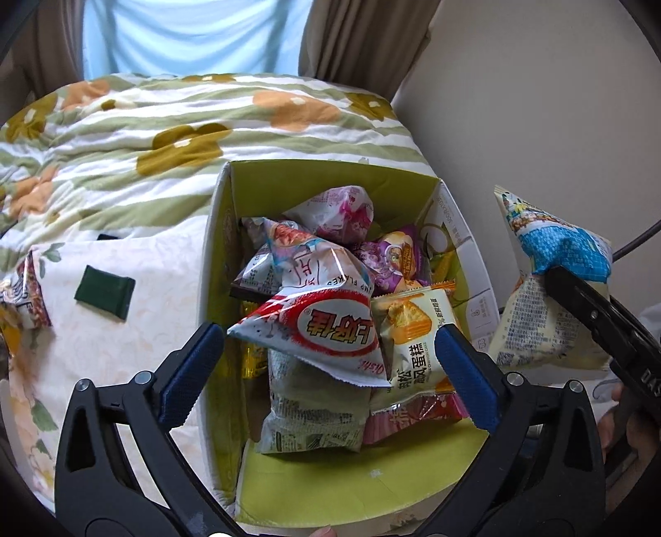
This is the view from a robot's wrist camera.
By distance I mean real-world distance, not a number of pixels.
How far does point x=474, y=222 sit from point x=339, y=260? About 80.0 centimetres.
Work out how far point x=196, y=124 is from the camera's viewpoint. About 61.7 centimetres.
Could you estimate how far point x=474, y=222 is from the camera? About 78.1 centimetres.
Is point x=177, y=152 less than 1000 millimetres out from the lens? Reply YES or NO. YES.
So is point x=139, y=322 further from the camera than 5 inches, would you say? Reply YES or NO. YES.
